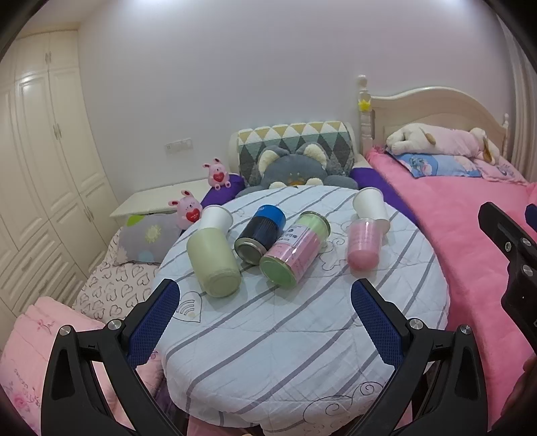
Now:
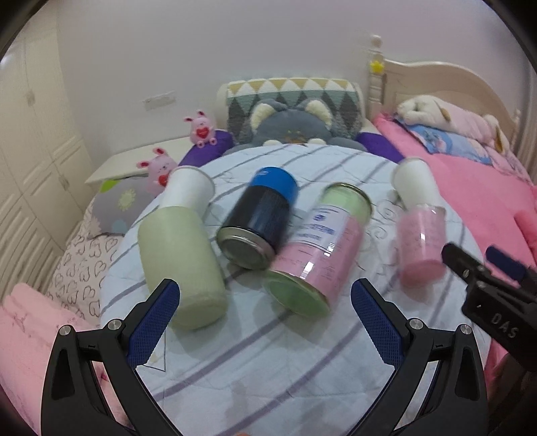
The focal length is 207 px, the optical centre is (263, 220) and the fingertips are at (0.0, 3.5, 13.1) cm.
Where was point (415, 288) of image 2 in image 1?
[361, 273]
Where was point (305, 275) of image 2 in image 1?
[281, 257]
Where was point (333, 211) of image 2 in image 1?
[299, 227]
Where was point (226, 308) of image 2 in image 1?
[239, 283]
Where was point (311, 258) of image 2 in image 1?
[284, 249]
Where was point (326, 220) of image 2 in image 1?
[294, 231]
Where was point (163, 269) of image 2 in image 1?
[205, 260]
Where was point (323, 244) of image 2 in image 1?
[290, 243]
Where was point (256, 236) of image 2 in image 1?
[257, 242]
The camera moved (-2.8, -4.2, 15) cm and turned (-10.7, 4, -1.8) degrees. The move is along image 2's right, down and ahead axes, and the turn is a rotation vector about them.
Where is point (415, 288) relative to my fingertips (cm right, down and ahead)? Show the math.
Same point in image 1: (361, 273)
Lens distortion: too large to triangulate
Depth by eye ≈ 16.8 cm
Right of the camera ≈ 16.2 cm
Down from the camera ≈ 7.3 cm
From the fingertips = (right, down, depth) - fingertips = (16.2, 7.3, 16.8) - (0.0, 3.5, 13.1) = (16.2, 3.8, 3.7) cm
Would the fingertips close on that exact spot? no
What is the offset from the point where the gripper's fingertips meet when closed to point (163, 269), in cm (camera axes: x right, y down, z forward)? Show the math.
Same point in image 1: (205, 260)
Lens distortion: too large to triangulate
Depth by eye ≈ 15.2 cm
Right of the camera ≈ -8.2 cm
Down from the camera ≈ 4.0 cm
From the fingertips = (right, down, depth) - fingertips = (-8.2, 4.0, 15.2) - (0.0, 3.5, 13.1) = (-8.2, 0.5, 2.1) cm
Would the fingertips close on that exact spot? no
